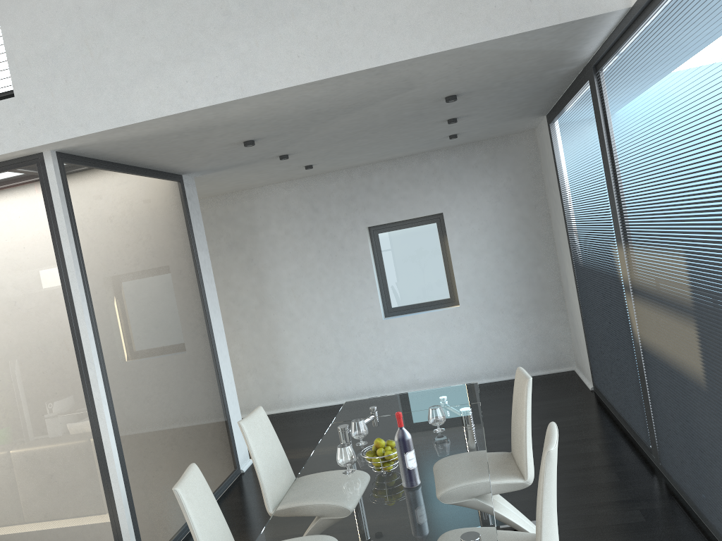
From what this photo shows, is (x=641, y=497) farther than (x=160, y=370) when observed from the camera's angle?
No

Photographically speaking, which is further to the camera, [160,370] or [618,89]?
[160,370]

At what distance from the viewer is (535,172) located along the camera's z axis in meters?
6.90

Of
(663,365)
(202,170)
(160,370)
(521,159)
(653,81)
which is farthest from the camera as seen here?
(521,159)

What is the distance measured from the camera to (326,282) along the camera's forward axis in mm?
7354

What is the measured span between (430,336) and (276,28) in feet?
15.0

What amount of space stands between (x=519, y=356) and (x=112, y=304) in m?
4.60

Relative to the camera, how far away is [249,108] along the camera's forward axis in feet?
11.9

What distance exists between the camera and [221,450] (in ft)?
17.4

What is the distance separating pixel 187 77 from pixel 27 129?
1.00 metres

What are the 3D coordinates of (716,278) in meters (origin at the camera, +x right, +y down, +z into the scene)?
(1.46, 0.03, 2.57)

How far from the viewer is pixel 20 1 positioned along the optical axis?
3.51m

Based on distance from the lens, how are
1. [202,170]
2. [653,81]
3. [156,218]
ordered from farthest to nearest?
1. [202,170]
2. [156,218]
3. [653,81]

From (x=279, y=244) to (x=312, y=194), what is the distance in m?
0.71

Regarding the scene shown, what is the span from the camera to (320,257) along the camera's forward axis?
24.1 ft

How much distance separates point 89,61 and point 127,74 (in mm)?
238

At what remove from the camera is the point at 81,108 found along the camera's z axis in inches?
138

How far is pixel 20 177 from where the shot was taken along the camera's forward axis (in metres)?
3.76

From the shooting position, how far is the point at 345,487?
2.85 meters

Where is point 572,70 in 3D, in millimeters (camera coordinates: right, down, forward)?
(1416, -1345, 4192)

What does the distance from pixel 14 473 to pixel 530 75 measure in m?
4.16

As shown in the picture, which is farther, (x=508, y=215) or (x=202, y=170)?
(x=508, y=215)

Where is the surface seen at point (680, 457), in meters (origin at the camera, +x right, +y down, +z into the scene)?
(1.82, 1.07, 3.57)
